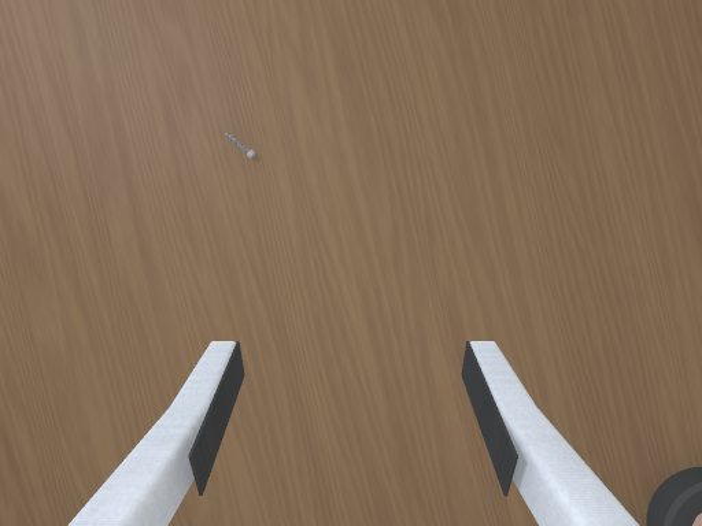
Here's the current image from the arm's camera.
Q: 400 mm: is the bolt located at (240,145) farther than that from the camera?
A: no
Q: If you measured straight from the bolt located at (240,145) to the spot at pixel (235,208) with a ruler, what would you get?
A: Looks like 51 mm.
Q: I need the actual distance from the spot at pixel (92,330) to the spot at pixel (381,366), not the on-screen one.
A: Roughly 242 mm.
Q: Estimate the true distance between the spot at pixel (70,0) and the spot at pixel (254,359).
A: Around 330 mm.
